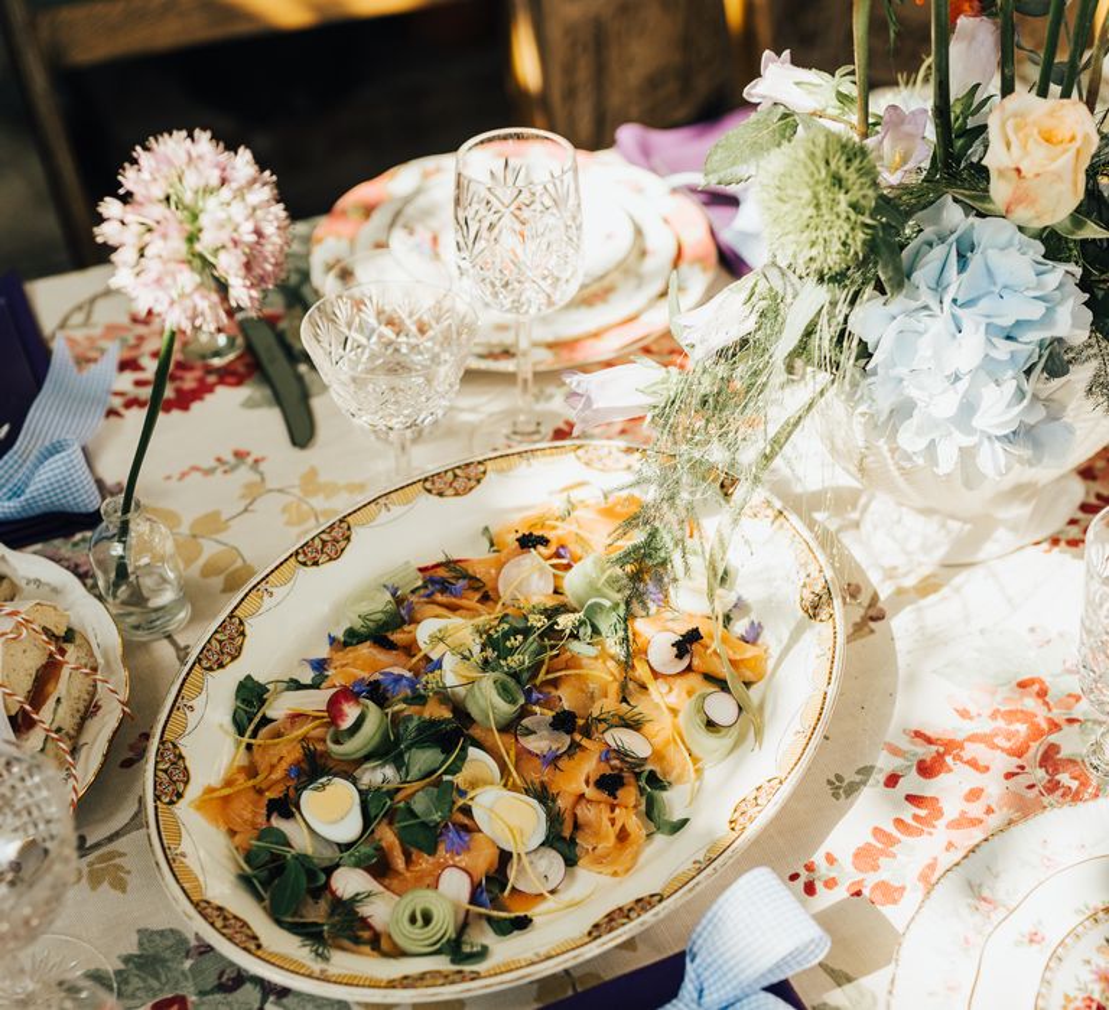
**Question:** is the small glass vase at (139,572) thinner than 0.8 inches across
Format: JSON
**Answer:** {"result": false}

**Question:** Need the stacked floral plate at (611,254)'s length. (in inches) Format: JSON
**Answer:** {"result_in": 10.1}

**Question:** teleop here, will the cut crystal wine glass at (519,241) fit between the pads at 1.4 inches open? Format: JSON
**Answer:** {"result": false}

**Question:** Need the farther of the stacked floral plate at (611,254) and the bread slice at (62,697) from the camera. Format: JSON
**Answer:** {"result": "stacked floral plate"}

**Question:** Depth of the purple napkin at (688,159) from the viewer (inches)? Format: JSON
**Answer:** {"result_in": 48.9}

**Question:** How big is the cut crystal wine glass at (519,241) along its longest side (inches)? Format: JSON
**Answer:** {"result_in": 7.0}

